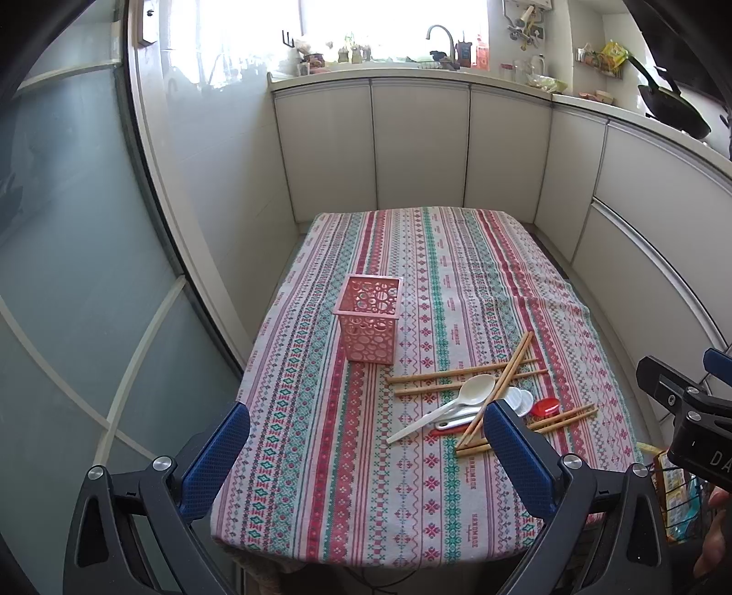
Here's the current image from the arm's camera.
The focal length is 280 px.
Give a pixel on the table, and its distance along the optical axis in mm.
(320, 504), 263 millimetres
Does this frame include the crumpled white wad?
no
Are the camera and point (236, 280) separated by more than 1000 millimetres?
no
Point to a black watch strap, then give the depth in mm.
not in frame
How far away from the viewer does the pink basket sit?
339 millimetres
